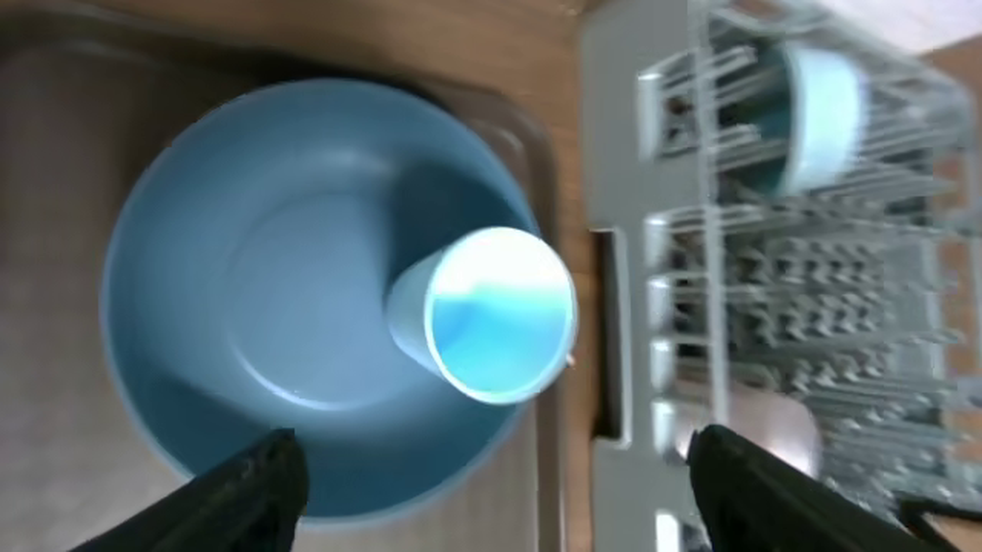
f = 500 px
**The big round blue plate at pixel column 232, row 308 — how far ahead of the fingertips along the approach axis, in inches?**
Around 5 inches forward.

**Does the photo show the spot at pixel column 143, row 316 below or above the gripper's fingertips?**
The spot at pixel column 143, row 316 appears above the gripper's fingertips in the photo.

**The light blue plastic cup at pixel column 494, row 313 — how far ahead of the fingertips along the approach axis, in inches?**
Around 6 inches forward.

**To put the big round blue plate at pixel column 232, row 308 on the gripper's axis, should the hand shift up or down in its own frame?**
In the gripper's frame, pointing straight at the big round blue plate at pixel column 232, row 308 requires the gripper to move down.

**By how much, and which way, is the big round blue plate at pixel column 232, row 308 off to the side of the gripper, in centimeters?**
For the big round blue plate at pixel column 232, row 308: 13 centimeters to the left.

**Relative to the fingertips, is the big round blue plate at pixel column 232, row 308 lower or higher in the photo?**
In the photo, the big round blue plate at pixel column 232, row 308 appears higher than the fingertips.

